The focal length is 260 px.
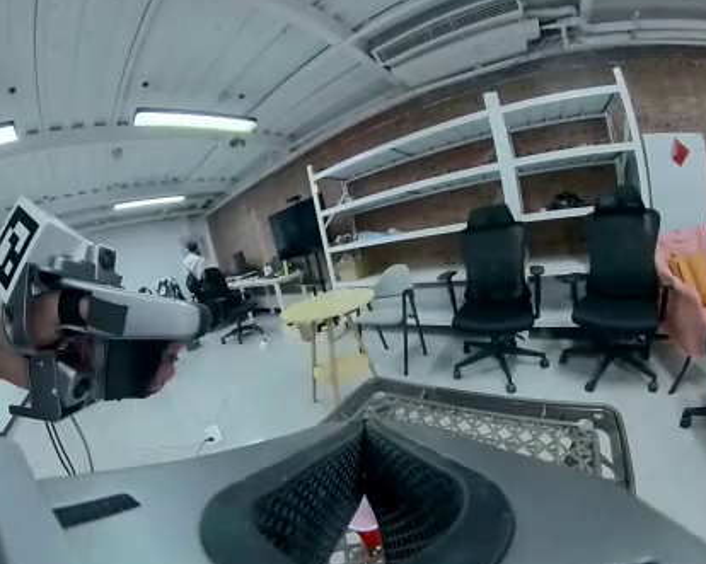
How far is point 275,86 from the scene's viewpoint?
2408 millimetres

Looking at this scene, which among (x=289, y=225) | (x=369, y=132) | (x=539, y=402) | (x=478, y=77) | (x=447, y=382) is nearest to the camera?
(x=539, y=402)

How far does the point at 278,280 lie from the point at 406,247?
6.478 feet

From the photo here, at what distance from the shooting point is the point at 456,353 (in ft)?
6.36

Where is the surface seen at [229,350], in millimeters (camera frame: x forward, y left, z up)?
(3318, 1719, -925)

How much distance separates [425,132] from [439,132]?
0.376ft

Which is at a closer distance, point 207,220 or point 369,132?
point 369,132

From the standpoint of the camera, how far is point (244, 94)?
2394mm

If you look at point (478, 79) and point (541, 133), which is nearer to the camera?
point (541, 133)

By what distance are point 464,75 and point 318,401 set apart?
10.661 feet

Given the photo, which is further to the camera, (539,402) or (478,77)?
(478,77)

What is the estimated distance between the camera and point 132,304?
0.439 feet

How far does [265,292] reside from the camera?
5.03 m

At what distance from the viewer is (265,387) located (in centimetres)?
211.8

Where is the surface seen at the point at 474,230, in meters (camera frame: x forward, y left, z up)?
(1.787, -0.903, 0.391)

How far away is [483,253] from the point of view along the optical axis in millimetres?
1754

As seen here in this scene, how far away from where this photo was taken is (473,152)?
2.32 meters

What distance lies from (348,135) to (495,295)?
2700 millimetres

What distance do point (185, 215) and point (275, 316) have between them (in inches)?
140.38

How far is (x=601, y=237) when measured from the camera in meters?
1.25

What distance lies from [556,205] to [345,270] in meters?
2.16

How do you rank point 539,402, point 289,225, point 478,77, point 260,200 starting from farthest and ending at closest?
point 260,200, point 289,225, point 478,77, point 539,402

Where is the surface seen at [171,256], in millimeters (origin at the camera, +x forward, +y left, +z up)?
(5372, 4234, 637)
